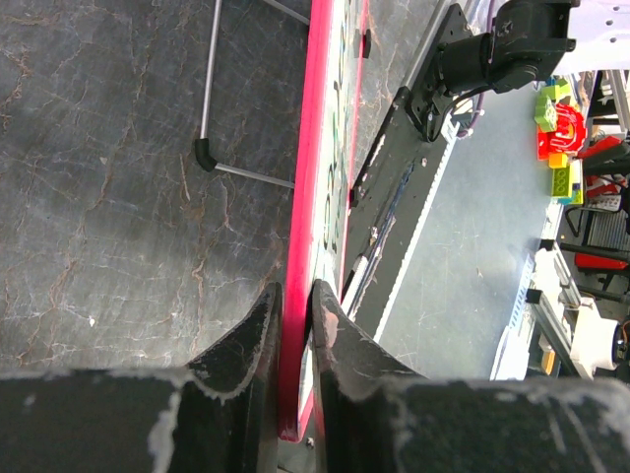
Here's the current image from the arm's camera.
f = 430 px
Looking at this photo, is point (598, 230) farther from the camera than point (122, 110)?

Yep

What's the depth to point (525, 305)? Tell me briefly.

Point (525, 305) lies at roughly 80.4 cm from the camera.

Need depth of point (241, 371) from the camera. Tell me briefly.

Point (241, 371) lies at roughly 7.6 cm from the camera.

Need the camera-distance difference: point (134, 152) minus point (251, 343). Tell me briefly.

Relative to the camera, point (134, 152) is deeper than point (251, 343) by 19.8 cm.

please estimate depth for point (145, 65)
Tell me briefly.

Measured from the camera, point (145, 65) is 29.2 cm away.

